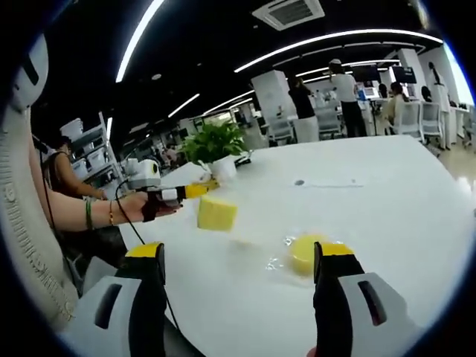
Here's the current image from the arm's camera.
What are the coordinates, in cm, of the potted plant in a camera-centered frame with axes x right, y down, z forward?
Answer:
(-13.6, -13.9, 73.5)
